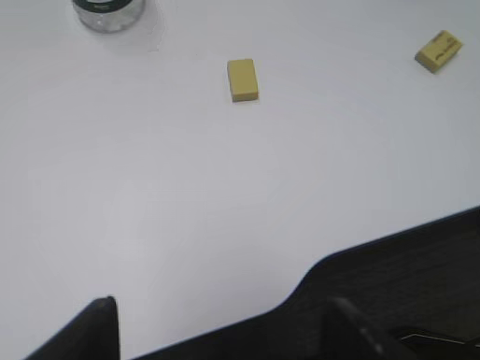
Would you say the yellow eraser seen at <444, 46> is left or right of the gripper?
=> Right for the yellow eraser seen at <444, 46>.
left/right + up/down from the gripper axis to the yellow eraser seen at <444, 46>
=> It's 19.0 cm to the right and 6.0 cm up.
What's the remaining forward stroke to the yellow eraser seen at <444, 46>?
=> Close to 30.2 cm.
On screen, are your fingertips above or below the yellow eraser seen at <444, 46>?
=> The fingertips appear below the yellow eraser seen at <444, 46> in the picture.
